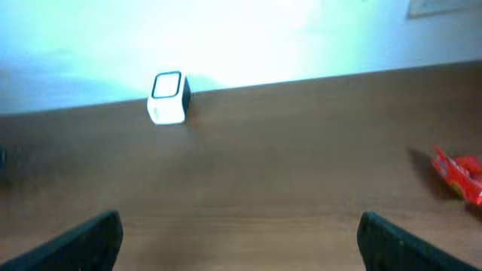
Check whether the red packet near (459, 173) sits less than 60 centimetres away from the jaw tips.
Yes.
